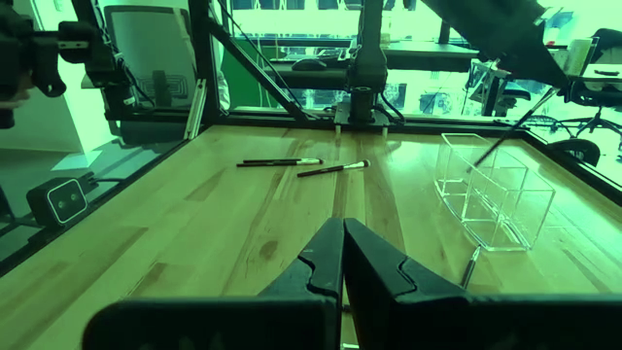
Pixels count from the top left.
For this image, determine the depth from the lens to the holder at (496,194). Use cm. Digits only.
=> 46.6
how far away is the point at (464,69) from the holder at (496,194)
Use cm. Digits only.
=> 76.3
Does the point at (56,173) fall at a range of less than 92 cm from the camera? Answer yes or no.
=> No
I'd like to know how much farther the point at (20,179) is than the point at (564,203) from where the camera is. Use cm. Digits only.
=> 172.8
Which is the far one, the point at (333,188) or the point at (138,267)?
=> point at (333,188)
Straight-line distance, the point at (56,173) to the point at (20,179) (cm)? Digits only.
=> 20.0
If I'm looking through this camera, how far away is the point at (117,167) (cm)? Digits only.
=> 50.7
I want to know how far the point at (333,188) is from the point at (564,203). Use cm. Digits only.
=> 32.8
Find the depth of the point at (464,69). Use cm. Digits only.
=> 107.7
